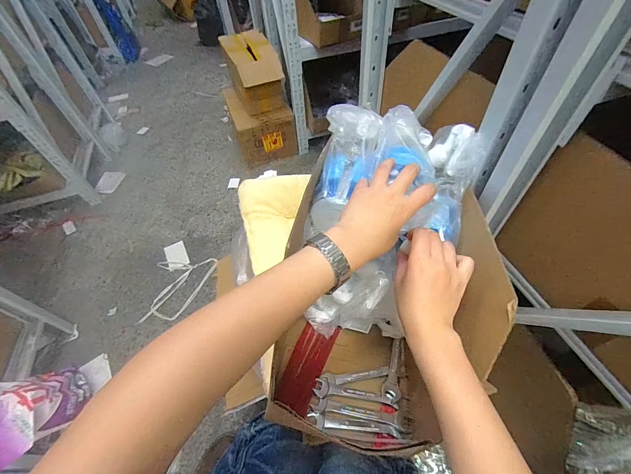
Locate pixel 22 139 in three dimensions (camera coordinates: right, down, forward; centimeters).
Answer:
(-112.9, -37.6, 110.9)

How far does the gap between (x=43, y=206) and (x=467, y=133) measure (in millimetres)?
1659

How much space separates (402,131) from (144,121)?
1.96 m

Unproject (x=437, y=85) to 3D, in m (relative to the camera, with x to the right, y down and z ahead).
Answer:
(0.190, -0.235, 0.447)

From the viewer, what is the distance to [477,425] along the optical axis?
0.24 meters

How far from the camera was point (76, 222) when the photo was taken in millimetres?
1329

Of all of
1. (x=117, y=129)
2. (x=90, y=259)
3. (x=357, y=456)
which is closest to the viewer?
(x=357, y=456)

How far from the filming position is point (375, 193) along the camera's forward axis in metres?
0.32

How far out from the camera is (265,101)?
4.163ft

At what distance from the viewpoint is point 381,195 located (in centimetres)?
31.7

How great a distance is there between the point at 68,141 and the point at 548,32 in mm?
1840

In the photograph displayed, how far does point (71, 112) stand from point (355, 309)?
5.811ft

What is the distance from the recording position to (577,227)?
1.234ft

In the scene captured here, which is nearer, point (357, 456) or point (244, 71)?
point (357, 456)

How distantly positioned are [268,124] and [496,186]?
1.15m

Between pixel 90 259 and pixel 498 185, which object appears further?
pixel 90 259

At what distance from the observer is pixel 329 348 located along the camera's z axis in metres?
0.45

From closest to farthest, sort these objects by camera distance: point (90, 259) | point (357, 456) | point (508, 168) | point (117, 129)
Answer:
point (508, 168)
point (357, 456)
point (90, 259)
point (117, 129)

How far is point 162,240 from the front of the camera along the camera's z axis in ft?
3.90

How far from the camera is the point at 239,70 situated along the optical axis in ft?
3.91

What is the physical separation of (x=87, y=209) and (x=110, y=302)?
57.8 cm

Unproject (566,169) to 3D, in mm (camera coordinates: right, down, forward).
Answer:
(308, -83, 354)

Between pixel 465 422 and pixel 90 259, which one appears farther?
pixel 90 259
